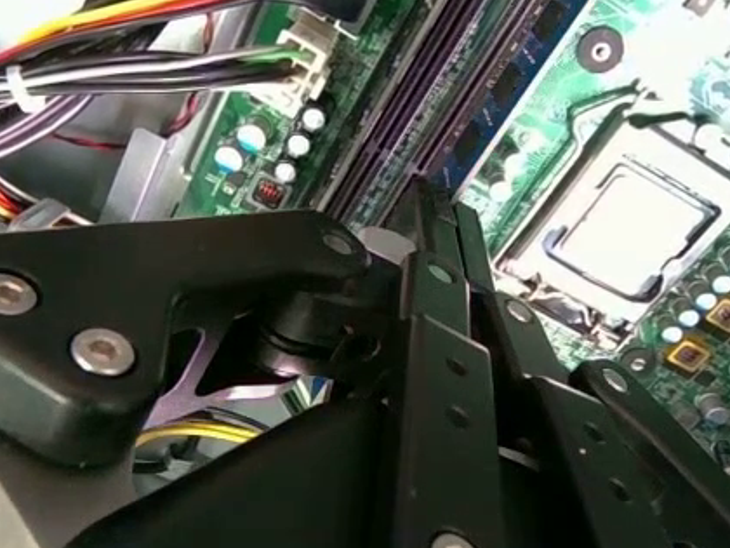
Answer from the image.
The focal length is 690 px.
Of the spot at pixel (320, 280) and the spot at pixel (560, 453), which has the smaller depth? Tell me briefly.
It looks like the spot at pixel (560, 453) is nearer.
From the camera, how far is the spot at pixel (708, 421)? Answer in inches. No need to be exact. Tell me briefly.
Looks like 9 in.
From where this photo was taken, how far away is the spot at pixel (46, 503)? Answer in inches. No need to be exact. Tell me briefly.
I'd estimate 3 in.
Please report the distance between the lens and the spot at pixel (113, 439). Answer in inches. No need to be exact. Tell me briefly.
The camera is 3 in from the spot at pixel (113, 439).
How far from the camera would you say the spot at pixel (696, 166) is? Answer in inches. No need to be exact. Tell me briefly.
Depth: 7 in.
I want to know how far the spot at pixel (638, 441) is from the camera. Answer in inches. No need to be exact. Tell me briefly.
Looks like 4 in.
